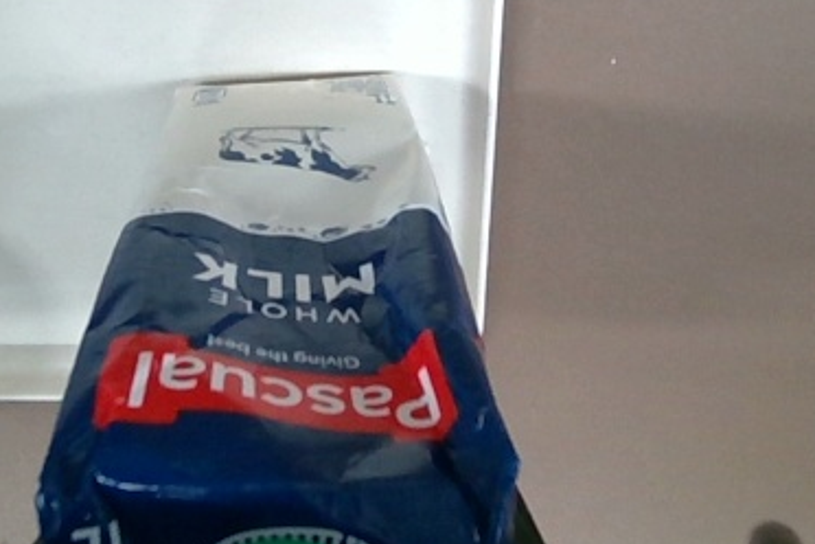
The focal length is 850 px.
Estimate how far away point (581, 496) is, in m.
0.376
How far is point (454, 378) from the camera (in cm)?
13.7
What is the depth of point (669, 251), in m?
0.320
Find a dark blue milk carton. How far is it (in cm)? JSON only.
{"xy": [283, 470], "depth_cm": 11.5}
